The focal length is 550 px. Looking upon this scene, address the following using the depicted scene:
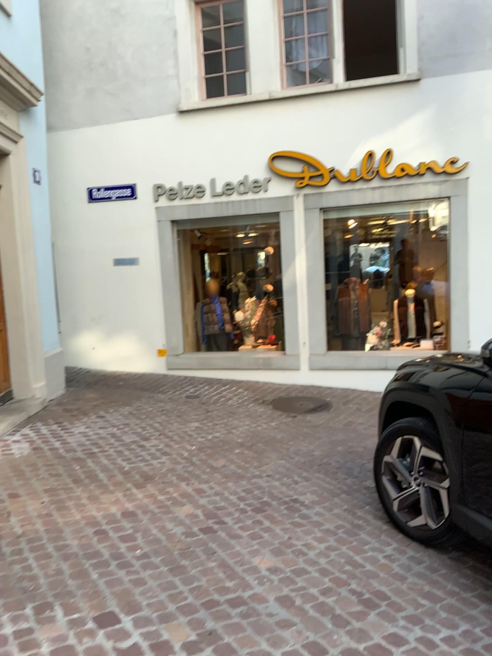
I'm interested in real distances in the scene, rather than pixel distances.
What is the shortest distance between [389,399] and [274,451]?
1.61 m

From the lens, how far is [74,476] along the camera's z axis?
377cm

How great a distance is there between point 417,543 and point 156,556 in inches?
57.1

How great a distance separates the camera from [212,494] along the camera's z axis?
11.8 feet

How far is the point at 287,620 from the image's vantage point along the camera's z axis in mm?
2305

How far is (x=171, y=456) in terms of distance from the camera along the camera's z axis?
4.33 meters

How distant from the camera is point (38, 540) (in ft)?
9.34

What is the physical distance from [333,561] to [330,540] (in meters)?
0.23

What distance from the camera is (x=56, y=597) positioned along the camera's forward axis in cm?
236

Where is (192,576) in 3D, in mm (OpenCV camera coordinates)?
(-258, 1178, 2582)

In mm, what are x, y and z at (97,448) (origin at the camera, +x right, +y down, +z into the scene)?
(-1202, 983, 4410)

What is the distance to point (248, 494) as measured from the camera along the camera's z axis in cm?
365

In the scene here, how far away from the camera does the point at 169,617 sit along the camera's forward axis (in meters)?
2.27

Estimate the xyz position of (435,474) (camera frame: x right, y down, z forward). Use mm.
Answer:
(1019, 799, 2965)

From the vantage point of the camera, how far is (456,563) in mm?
2883
